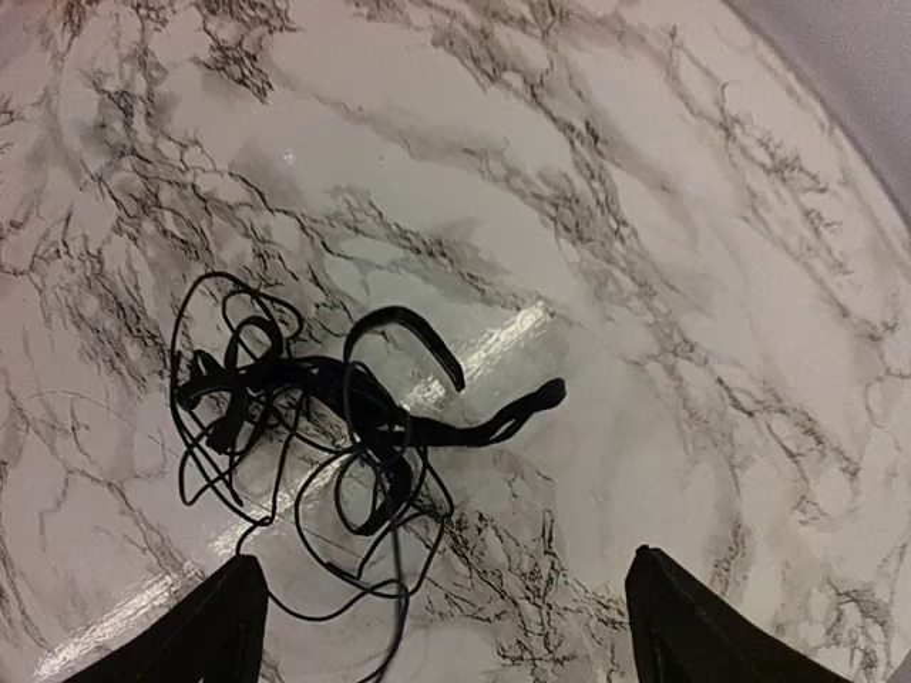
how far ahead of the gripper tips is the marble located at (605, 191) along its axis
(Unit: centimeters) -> Around 18.0 cm.
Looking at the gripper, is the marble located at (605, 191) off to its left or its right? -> Right.
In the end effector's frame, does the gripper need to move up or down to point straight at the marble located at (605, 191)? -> Up.
